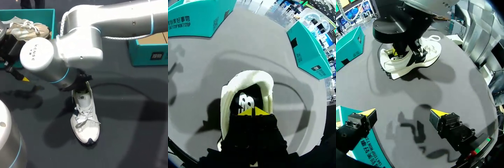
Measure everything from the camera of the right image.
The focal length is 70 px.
How far are the shoe at pixel x=416, y=59 and pixel x=373, y=42 from each other? I need it in meters.
0.416
Does the shoe at pixel x=416, y=59 fall at a range of less than 0.12 m from the camera?
No
From where this photo was taken, how far away is pixel x=430, y=78? I need it in meters.
0.300
Pixel x=454, y=47 is how far from the camera? I need it in meters.
0.396
I need to know which is nearer the camera, pixel x=373, y=42 or pixel x=412, y=89.
pixel x=412, y=89
